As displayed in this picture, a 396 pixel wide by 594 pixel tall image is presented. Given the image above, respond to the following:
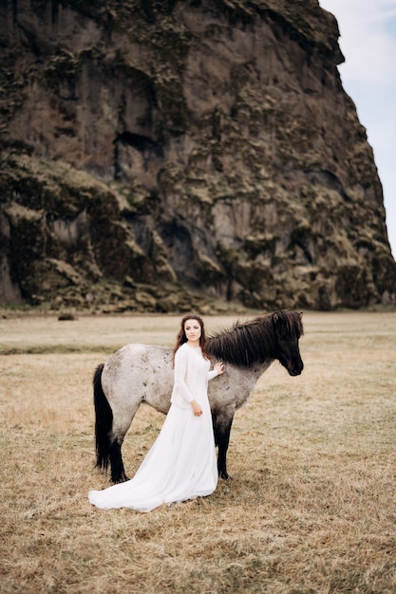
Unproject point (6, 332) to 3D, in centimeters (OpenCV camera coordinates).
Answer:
(-1435, 266, 3659)

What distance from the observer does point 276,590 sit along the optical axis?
4457 mm

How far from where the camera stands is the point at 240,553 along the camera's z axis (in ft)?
17.0

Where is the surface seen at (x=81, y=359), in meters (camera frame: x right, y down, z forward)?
(-5.28, 2.81, 22.11)

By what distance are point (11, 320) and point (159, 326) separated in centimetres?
1794

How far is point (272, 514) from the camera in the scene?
243 inches

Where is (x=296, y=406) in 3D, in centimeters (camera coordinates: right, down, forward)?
(266, 295, 1315)

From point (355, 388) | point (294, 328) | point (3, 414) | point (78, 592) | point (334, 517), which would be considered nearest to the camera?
point (78, 592)

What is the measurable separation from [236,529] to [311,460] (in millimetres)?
3339

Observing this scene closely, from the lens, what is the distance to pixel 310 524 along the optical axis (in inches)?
231

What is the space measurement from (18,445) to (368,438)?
6.94m

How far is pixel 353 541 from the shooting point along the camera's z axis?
5414mm

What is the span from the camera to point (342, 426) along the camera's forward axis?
10992 mm

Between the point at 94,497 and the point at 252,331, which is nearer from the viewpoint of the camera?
the point at 94,497

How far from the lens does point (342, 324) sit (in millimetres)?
51062

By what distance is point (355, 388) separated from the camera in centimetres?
1524

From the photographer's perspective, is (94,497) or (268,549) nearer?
(268,549)

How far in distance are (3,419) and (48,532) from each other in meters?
6.24

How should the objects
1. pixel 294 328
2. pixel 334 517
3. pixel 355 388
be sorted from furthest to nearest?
pixel 355 388 → pixel 294 328 → pixel 334 517

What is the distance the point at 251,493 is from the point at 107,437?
245 cm

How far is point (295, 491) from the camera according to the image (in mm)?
7094

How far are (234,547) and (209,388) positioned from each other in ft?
9.31
